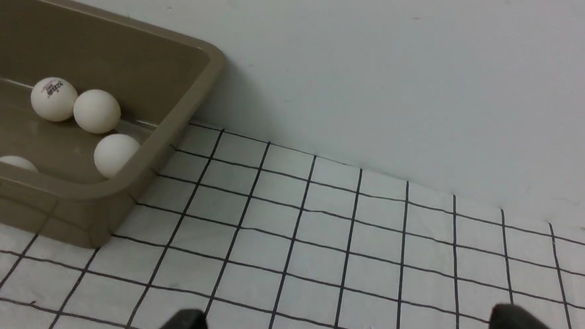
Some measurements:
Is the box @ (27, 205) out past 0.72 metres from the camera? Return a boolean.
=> False
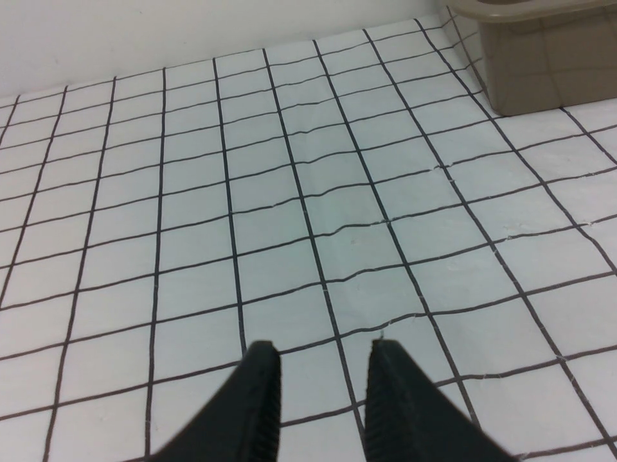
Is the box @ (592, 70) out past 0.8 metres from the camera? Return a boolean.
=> False
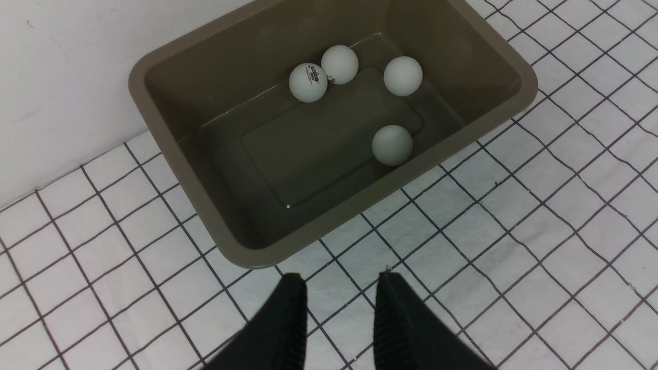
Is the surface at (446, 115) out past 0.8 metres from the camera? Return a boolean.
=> False
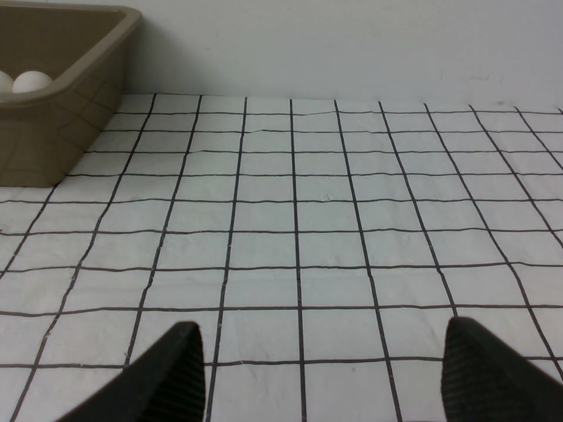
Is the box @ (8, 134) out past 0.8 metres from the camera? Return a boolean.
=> False
